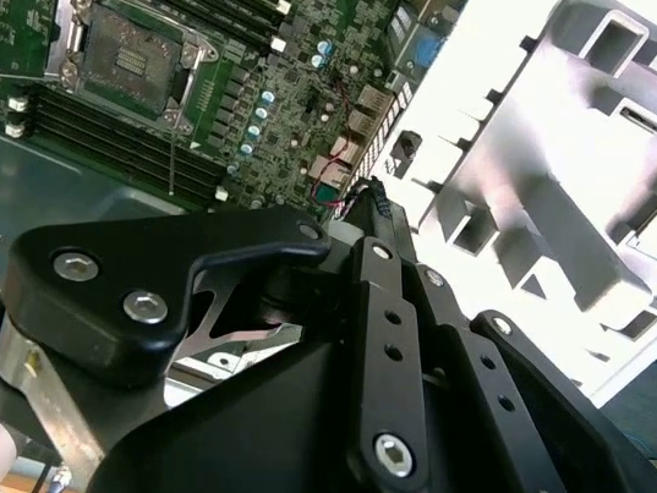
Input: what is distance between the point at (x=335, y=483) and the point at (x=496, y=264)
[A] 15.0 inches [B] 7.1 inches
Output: [A] 15.0 inches
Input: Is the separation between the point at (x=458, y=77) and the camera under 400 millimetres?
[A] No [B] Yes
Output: [B] Yes
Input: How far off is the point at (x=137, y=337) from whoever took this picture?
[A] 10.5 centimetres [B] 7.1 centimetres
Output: [B] 7.1 centimetres
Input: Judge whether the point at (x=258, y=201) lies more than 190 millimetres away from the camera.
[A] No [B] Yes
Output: [B] Yes
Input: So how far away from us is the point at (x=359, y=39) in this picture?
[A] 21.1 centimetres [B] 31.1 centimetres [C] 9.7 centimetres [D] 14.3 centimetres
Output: [B] 31.1 centimetres
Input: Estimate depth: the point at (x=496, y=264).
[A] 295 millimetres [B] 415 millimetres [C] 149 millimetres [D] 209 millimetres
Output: [B] 415 millimetres
